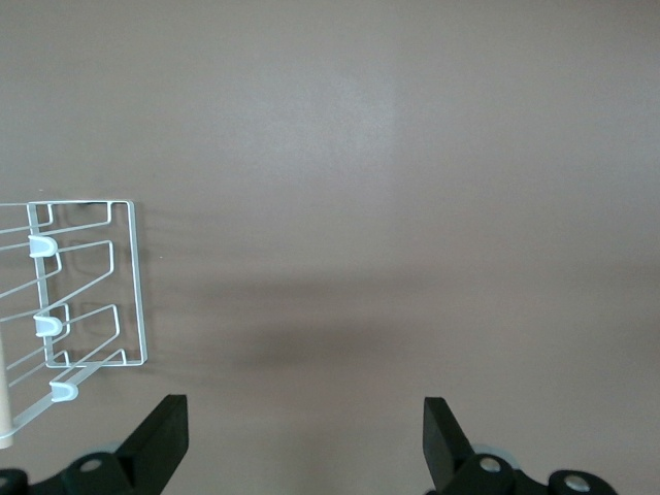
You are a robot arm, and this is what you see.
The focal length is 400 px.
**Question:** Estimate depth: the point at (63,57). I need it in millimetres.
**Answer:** Estimated at 497 millimeters.

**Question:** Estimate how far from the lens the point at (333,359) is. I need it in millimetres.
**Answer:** About 570 millimeters from the camera.

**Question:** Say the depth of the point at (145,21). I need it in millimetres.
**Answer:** It's roughly 493 millimeters from the lens.

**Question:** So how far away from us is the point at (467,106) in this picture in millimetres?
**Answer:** 519 millimeters from the camera.

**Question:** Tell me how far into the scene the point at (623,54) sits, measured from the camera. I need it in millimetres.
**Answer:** 513 millimeters.

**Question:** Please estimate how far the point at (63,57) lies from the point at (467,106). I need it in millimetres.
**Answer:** I get 517 millimeters.

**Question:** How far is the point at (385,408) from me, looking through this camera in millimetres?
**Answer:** I'd estimate 585 millimeters.

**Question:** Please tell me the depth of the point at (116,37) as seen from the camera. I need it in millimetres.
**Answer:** The point at (116,37) sits about 495 millimeters away.

